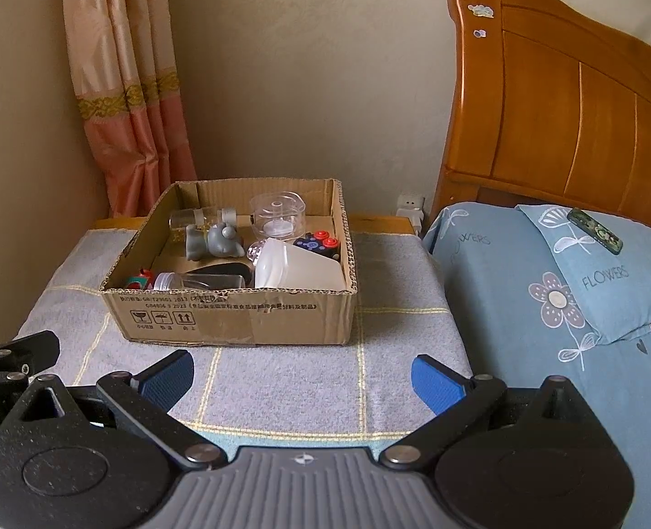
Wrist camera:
How far does the surface at x=423, y=510 lie from the point of view of this shot, in centimetres? A rough figure will do. Write numbers in words.
four centimetres
depth of the surface at x=61, y=88
Measure in centimetres. A rough figure will do. Write numbers in words.
fifty centimetres
Farther one, the surface at x=224, y=142 or the surface at x=493, y=204?
the surface at x=224, y=142
Which is further off, the surface at x=307, y=138 or the surface at x=537, y=345?
the surface at x=307, y=138
From where this photo was taken, how far away is the surface at x=180, y=278, in centimetres? A rough figure will do. Write numbers in words.
thirty-three centimetres
Kindly provide the distance between the surface at x=61, y=88 and the surface at x=537, y=345. Measure in centimetres. A rough figure will do. Write numbers in words.
one hundred seven centimetres
